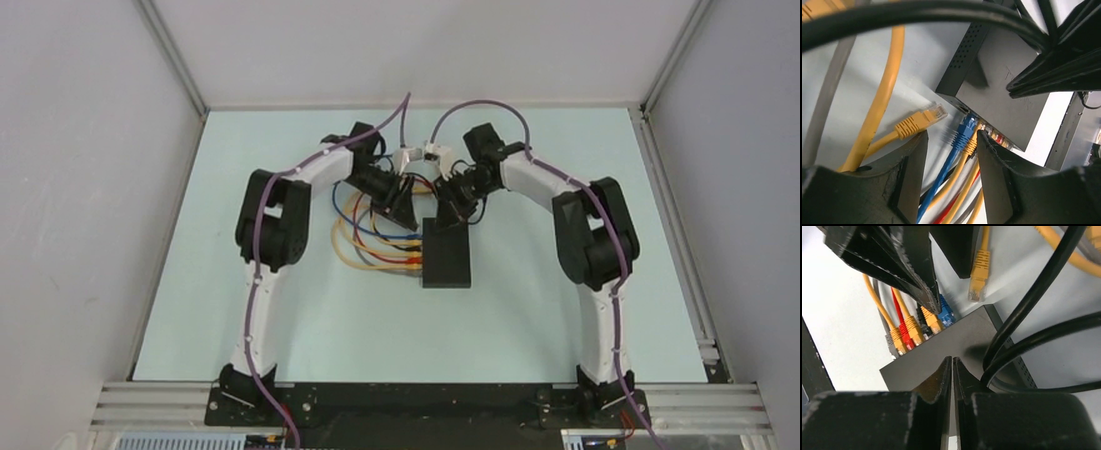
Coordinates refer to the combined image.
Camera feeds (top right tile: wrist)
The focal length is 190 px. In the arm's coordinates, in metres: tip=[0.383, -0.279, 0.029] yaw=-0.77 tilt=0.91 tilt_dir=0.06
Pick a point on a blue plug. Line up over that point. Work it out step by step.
Blue plug: pixel (965, 127)
Where the gripper would land: (933, 123)
Gap right in the image ≈ 0.024 m
Gap up in the image ≈ -0.006 m
Image right, in the arm's axes = (cos(yaw), sin(yaw)) = (cos(-0.77), sin(-0.77)) = (0.718, -0.696)
Image up, in the arm's axes = (-sin(yaw), cos(yaw)) = (0.696, 0.718)
Move = gap right * image right + gap up * image up = 0.024 * (0.718, -0.696) + (-0.006) * (0.696, 0.718) = (0.013, -0.021) m
Target = tip + move = (0.383, -0.279) + (0.013, -0.021) = (0.396, -0.300) m
Length of the move = sqrt(0.013^2 + (-0.021)^2) = 0.025 m
Lined up to begin with (within 0.02 m)? 0.025 >= 0.02, so no
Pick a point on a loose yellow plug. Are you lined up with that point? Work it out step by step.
Loose yellow plug: pixel (924, 119)
Where the gripper would land: (933, 123)
Gap right in the image ≈ -0.016 m
Gap up in the image ≈ 0.009 m
Image right, in the arm's axes = (cos(yaw), sin(yaw)) = (cos(-0.77), sin(-0.77)) = (0.718, -0.696)
Image up, in the arm's axes = (-sin(yaw), cos(yaw)) = (0.696, 0.718)
Move = gap right * image right + gap up * image up = -0.016 * (0.718, -0.696) + 0.009 * (0.696, 0.718) = (-0.005, 0.018) m
Target = tip + move = (0.383, -0.279) + (-0.005, 0.018) = (0.378, -0.261) m
Length of the move = sqrt((-0.005)^2 + 0.018^2) = 0.019 m
Lined up (within 0.02 m)? 0.019 < 0.02, so yes
